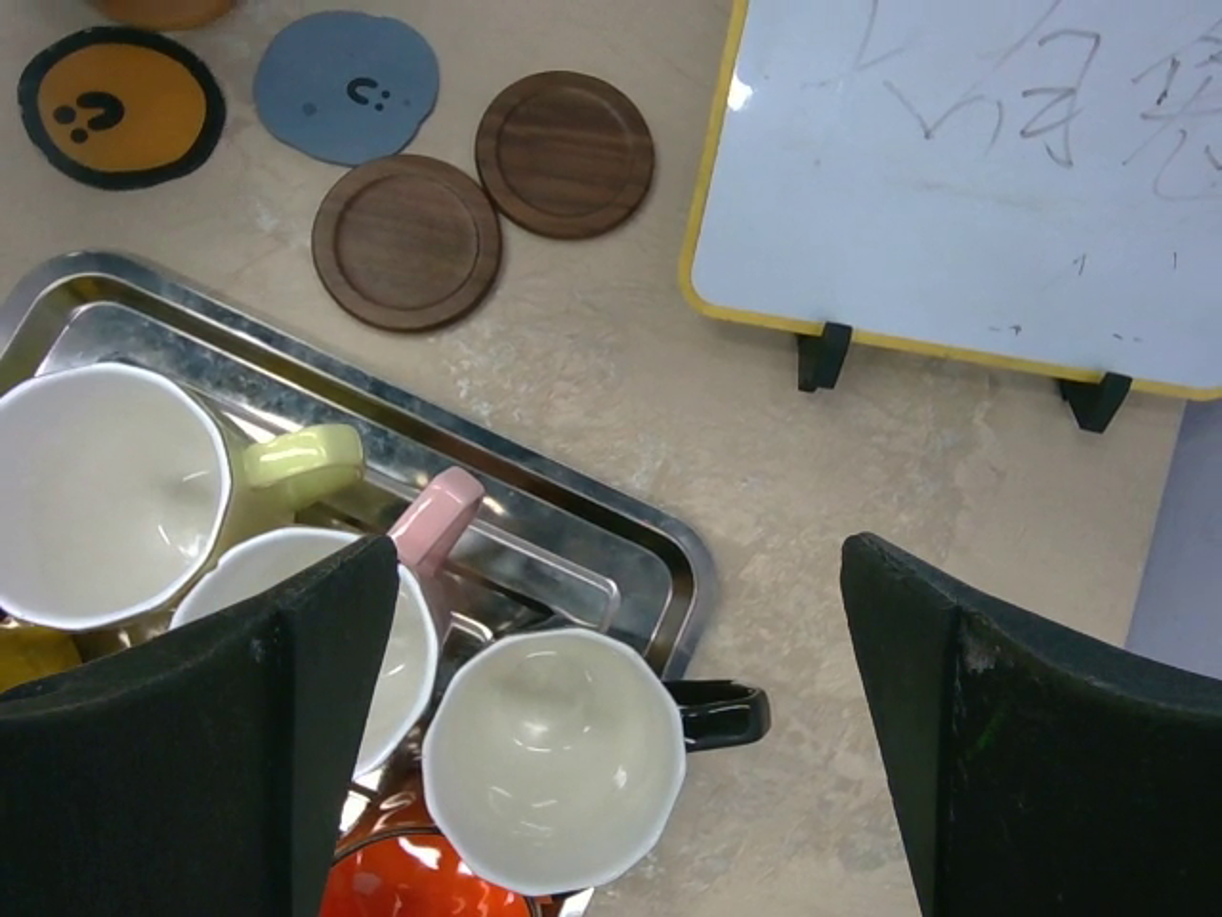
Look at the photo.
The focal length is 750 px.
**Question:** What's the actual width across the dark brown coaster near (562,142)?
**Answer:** 9.0cm.

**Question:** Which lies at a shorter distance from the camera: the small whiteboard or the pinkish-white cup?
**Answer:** The pinkish-white cup.

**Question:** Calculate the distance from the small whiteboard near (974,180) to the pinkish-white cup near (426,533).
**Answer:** 28.0cm.

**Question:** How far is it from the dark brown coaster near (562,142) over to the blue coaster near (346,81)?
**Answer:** 11.2cm.

